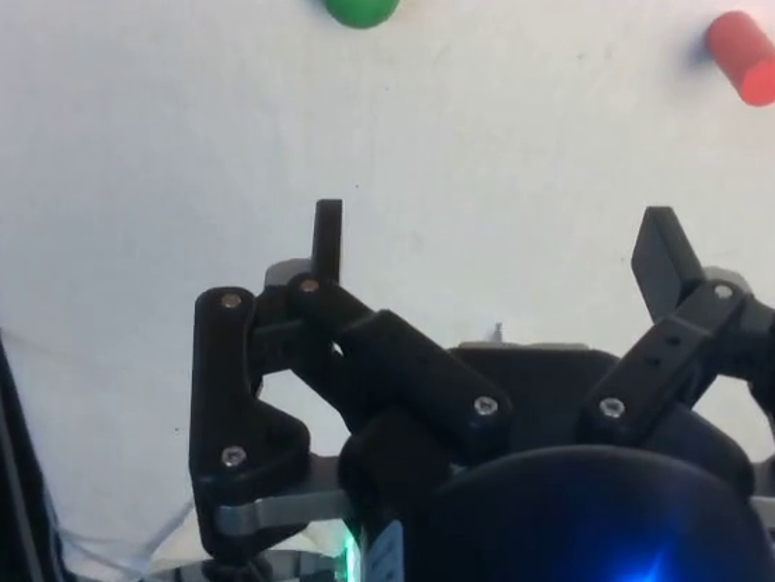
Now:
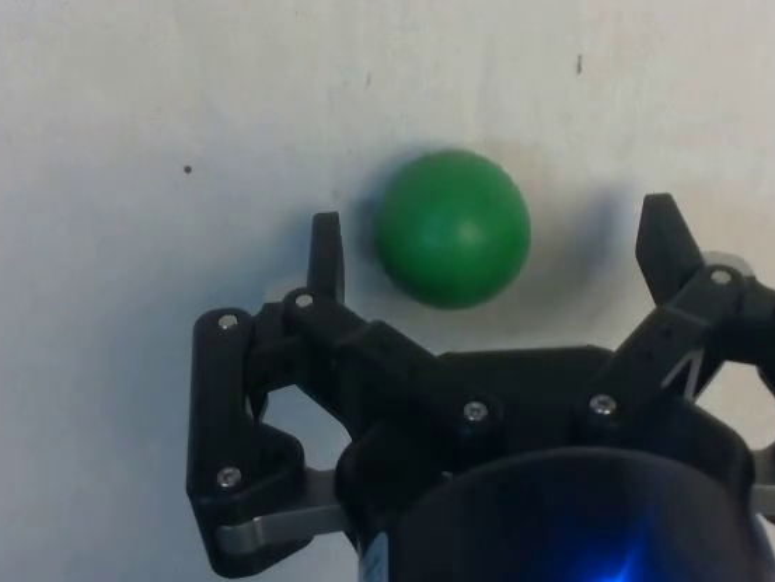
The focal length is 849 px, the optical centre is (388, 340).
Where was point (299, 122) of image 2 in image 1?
out of view
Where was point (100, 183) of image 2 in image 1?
out of view
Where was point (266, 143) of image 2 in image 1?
out of view
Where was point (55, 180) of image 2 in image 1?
out of view
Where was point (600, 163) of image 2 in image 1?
out of view
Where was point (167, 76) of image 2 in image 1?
out of view
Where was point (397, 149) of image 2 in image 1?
out of view
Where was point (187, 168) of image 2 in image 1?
out of view
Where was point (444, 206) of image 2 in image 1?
out of view
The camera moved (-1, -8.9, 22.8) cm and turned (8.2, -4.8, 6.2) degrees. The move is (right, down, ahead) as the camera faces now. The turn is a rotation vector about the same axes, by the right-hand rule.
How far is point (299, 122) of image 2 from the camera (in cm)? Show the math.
Match in image 1: out of view, so can't triangulate
Depth by eye ≈ 24.0 cm
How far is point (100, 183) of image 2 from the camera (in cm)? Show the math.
Match in image 1: out of view, so can't triangulate
Depth by eye ≈ 24.8 cm
